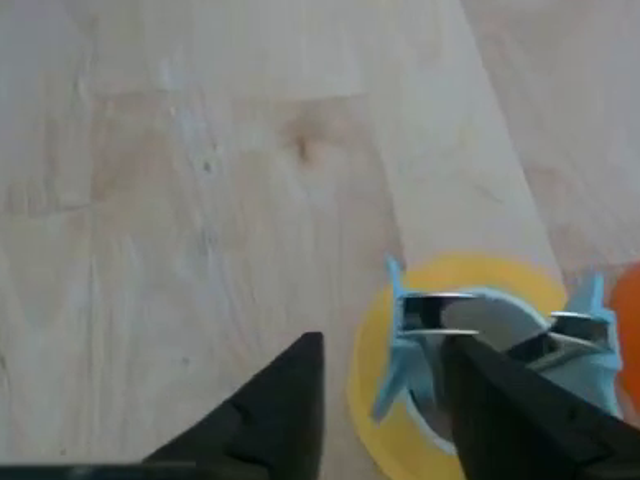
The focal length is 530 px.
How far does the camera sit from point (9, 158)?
173mm

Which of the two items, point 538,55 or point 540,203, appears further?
point 538,55

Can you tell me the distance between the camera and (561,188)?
17.5 cm

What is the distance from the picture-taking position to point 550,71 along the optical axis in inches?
7.78

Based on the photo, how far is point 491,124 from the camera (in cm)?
18.6

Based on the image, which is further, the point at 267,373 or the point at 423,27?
the point at 423,27

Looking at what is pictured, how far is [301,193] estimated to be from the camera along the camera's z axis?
171mm

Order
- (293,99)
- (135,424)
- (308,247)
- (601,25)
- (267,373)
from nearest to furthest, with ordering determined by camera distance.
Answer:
(267,373), (135,424), (308,247), (293,99), (601,25)

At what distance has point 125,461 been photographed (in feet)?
0.440

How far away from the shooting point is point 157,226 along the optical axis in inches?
6.46

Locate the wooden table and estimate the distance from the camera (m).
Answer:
(130, 203), 0.167 m

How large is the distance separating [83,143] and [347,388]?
0.381 ft

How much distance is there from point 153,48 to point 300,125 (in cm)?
6.3

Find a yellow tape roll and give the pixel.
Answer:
[380, 424]

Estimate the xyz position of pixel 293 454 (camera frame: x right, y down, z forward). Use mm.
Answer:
(-4, 29, 71)

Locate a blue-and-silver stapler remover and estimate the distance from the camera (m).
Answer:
(426,311), 0.120 m

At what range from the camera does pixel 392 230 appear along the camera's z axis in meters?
0.166

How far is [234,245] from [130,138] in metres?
0.053

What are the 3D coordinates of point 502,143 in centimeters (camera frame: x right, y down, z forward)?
(6.3, -3.3, 18.2)
